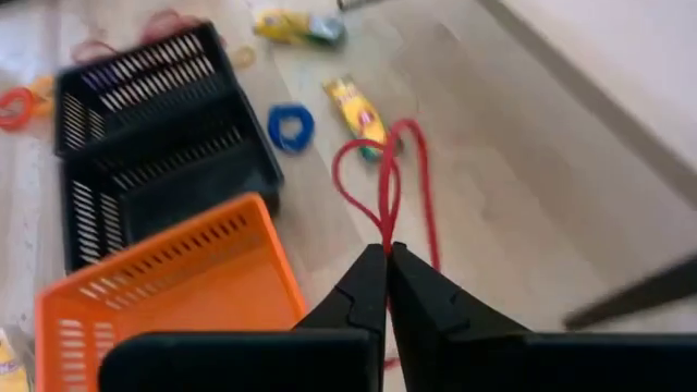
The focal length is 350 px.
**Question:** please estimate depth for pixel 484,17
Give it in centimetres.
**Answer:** 39.3 cm.

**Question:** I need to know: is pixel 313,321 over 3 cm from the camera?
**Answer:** Yes.

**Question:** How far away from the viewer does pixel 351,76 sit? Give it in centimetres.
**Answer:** 36.7 cm.

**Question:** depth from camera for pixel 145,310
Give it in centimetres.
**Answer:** 26.3 cm.

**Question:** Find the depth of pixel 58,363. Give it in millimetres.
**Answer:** 206 mm.

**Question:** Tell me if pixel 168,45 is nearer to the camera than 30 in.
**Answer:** Yes.

